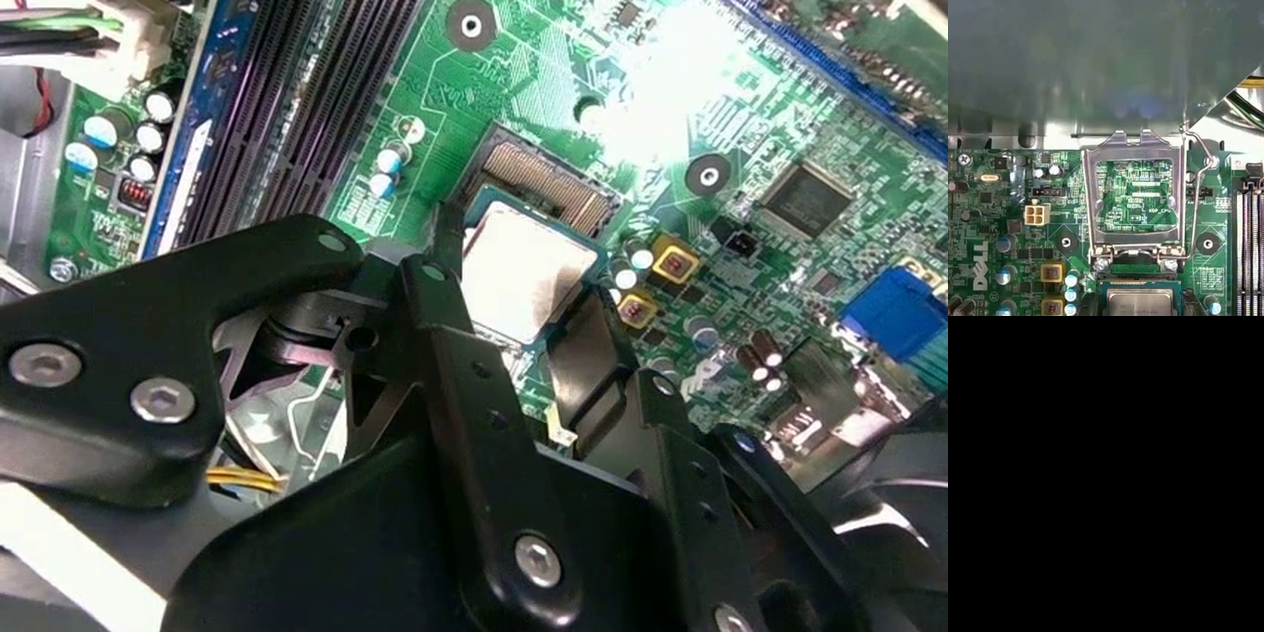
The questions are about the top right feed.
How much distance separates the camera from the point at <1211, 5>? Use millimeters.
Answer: 51
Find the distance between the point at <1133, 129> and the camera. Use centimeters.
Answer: 16.2
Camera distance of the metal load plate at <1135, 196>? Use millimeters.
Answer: 179
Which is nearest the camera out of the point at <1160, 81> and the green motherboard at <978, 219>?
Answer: point at <1160, 81>
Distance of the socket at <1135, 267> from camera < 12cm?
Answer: no
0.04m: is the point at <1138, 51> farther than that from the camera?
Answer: yes
